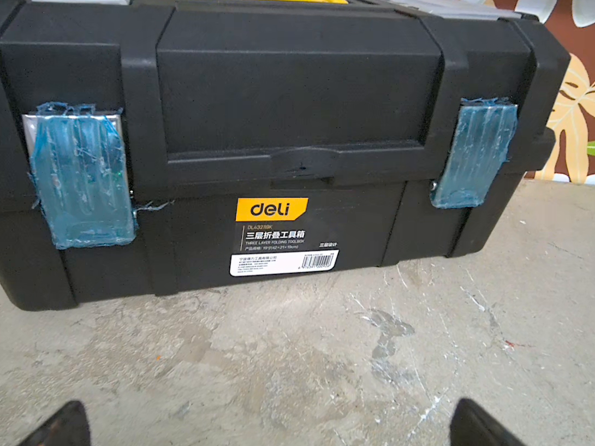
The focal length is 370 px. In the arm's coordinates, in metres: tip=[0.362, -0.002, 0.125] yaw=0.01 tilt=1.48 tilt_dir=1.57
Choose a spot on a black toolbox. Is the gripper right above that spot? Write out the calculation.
Black toolbox: pixel (234, 119)
Going straight down, the gripper lands: below the picture
Gap right in the picture: about -0.023 m
Gap up in the picture: about 0.150 m
Picture right, in the arm's axes = (cos(yaw), sin(yaw)) = (cos(0.01), sin(0.01)) = (1.000, 0.010)
Picture up, in the arm's axes = (-sin(yaw), cos(yaw)) = (-0.010, 1.000)
Move = gap right * picture right + gap up * picture up = -0.023 * (1.000, 0.010) + 0.150 * (-0.010, 1.000) = (-0.025, 0.150) m
Goal = tip + move = (0.362, -0.002) + (-0.025, 0.150) = (0.337, 0.148) m
Length of the move = sqrt((-0.025)^2 + 0.150^2) = 0.152 m
Lined up (within 0.02 m)? 0.152 >= 0.02, so no
